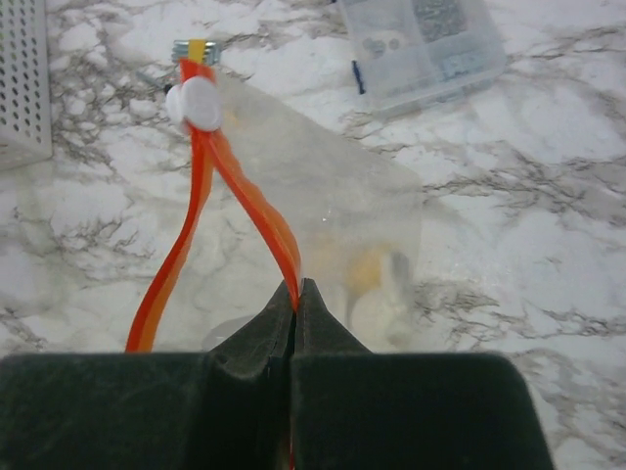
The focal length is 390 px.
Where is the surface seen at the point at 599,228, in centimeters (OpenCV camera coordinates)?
(27.2, -0.8, 36.3)

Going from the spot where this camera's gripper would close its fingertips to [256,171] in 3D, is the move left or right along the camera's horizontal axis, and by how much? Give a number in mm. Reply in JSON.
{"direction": "left", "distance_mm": 57}

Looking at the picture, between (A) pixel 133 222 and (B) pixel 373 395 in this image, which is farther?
(A) pixel 133 222

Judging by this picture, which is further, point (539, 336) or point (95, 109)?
point (95, 109)

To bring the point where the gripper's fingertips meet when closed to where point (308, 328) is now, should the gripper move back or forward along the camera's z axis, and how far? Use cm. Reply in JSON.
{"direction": "back", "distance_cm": 5.5}

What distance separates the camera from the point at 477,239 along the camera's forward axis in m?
0.378

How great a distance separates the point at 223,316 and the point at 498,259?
28.3 centimetres

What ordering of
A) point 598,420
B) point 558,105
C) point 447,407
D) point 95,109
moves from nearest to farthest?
point 447,407 < point 598,420 < point 558,105 < point 95,109

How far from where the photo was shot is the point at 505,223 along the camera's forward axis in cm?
37.7

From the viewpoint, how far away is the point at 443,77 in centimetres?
37.5

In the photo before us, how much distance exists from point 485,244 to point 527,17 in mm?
253

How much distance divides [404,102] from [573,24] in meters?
0.207

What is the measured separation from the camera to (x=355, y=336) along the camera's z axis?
372 mm

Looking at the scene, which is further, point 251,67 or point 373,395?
point 251,67

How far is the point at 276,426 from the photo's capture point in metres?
0.061

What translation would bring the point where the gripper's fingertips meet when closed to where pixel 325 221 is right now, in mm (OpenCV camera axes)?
(16, -35, 246)

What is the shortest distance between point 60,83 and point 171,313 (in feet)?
1.101

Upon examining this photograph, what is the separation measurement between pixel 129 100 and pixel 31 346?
30.8 cm

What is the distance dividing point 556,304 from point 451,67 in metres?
0.249

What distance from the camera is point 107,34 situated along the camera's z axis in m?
0.488

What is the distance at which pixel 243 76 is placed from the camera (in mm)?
448

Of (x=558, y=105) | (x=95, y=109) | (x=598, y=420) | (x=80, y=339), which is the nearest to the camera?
(x=598, y=420)

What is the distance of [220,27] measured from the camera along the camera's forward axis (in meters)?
0.464

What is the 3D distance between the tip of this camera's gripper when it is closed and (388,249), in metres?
0.251

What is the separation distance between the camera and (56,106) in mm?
481

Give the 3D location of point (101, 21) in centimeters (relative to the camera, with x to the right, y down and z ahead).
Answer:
(-27.8, -28.0, 49.2)

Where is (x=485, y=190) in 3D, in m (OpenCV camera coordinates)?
(0.171, -0.047, 0.385)
